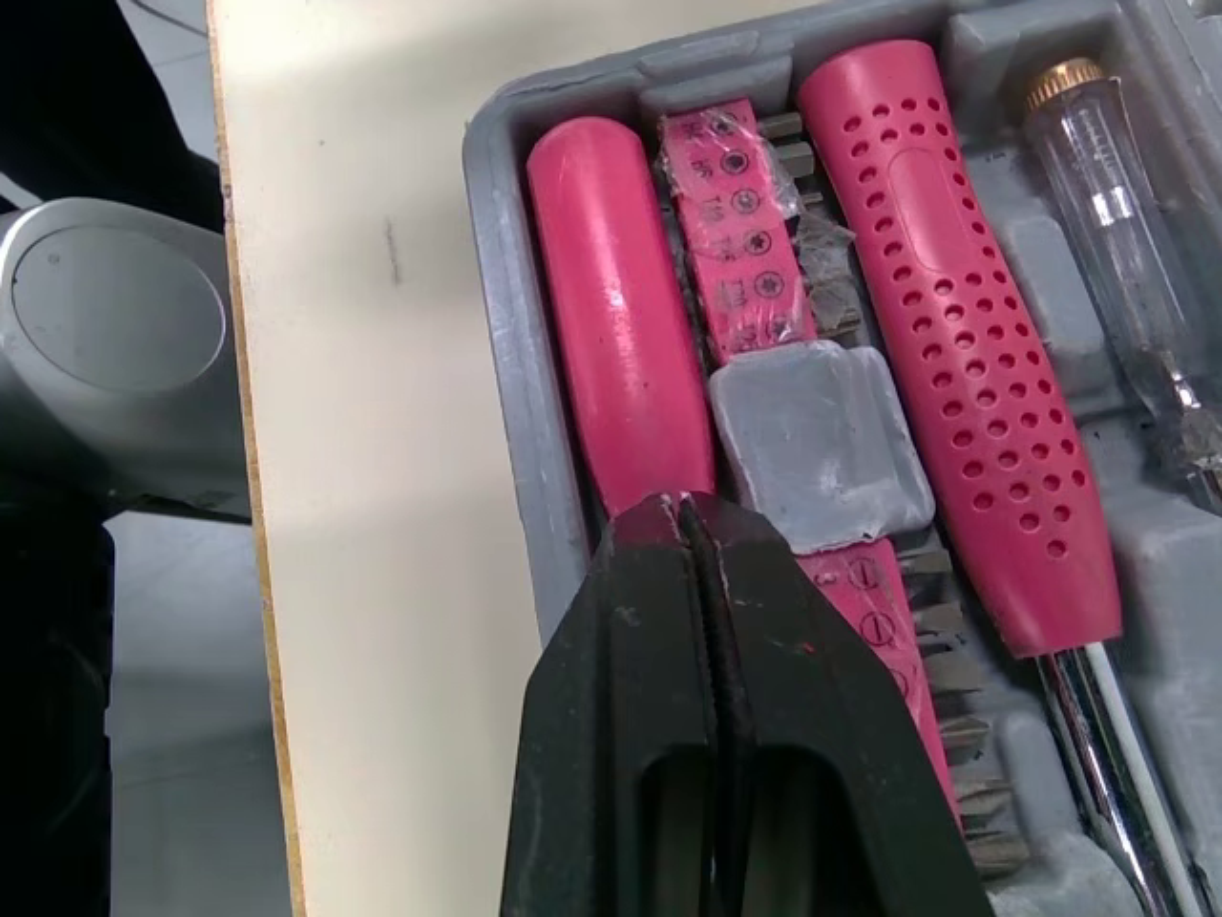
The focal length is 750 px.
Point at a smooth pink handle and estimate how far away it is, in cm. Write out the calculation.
Location: (1003, 453)
Edges: (855, 49), (1074, 647)
Apparent size = √((1074 - 855)² + (647 - 49)²) = 637 px
Actual size ≈ 9.4 cm
Depth = focal length × actual size / apparent size = 750 × 9.4 / 637 = 11.1 cm
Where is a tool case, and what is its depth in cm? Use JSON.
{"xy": [1159, 46], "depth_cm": 10.8}
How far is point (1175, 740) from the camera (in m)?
0.093
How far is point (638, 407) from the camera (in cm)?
10.6
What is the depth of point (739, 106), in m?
0.121
